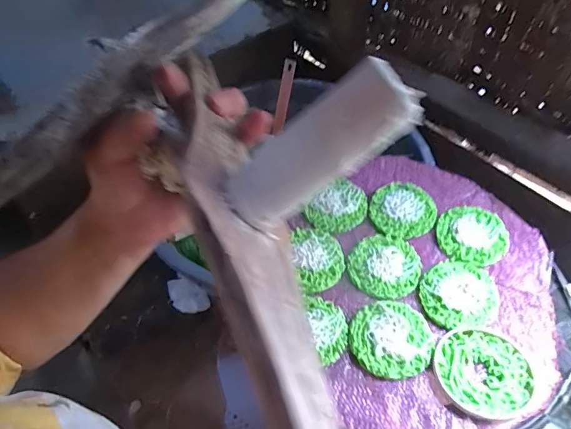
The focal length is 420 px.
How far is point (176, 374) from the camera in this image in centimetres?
59.3

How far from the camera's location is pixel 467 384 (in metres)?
0.39

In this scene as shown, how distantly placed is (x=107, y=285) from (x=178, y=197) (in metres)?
0.10

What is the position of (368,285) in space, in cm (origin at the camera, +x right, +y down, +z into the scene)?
(9.1, 7.7, 45.8)

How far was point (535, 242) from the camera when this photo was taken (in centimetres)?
48.2

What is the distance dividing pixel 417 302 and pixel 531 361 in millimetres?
115

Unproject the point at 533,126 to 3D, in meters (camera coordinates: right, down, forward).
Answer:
(0.408, -0.146, 0.692)

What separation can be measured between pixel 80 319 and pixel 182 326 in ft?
1.04

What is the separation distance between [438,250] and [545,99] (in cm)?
36.5

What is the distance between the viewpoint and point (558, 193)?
2.323 ft

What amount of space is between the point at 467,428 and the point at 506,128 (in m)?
0.54

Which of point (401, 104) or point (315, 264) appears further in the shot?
point (315, 264)

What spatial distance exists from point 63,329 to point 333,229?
30.0cm

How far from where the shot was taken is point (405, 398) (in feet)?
1.27

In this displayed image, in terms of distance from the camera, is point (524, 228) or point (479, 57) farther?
point (479, 57)

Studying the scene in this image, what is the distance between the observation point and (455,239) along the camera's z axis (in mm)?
490

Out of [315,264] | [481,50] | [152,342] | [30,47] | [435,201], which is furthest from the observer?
[30,47]

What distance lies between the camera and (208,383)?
58.1 centimetres

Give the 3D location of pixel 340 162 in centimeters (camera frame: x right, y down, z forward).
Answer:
(2.4, -2.2, 17.9)

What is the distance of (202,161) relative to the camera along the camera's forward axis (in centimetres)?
19.2

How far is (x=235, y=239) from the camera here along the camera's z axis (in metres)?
0.17

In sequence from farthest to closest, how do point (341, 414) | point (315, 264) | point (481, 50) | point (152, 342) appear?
point (481, 50), point (152, 342), point (315, 264), point (341, 414)
